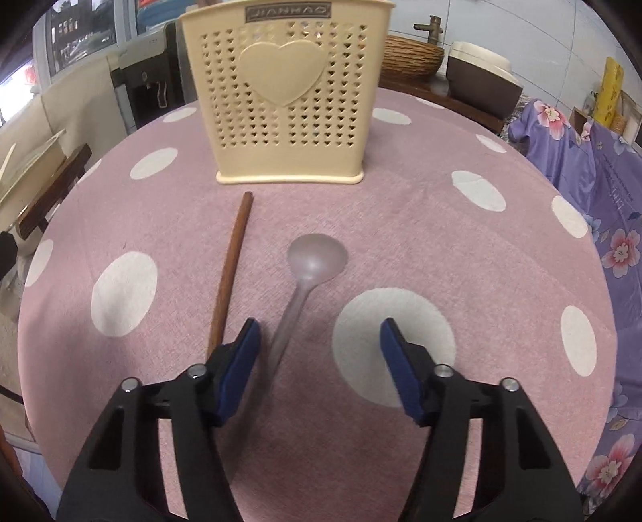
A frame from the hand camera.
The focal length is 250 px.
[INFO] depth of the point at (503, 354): 0.116 metres
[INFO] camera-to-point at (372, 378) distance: 0.113 metres
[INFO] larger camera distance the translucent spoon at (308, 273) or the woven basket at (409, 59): the woven basket
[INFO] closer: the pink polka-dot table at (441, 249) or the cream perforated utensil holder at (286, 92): the cream perforated utensil holder
